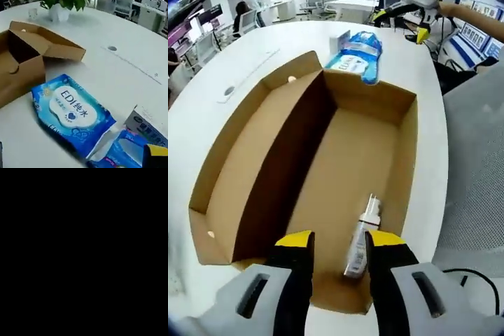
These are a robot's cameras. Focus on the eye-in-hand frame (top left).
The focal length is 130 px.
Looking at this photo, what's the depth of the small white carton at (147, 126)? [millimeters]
That's 214 millimeters.
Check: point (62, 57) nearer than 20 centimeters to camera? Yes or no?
no
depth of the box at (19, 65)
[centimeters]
Maybe 25 centimeters.
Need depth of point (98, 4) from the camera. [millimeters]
About 4580 millimeters.
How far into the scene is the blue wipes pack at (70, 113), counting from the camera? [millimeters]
I'd say 245 millimeters.
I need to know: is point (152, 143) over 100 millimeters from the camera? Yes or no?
yes
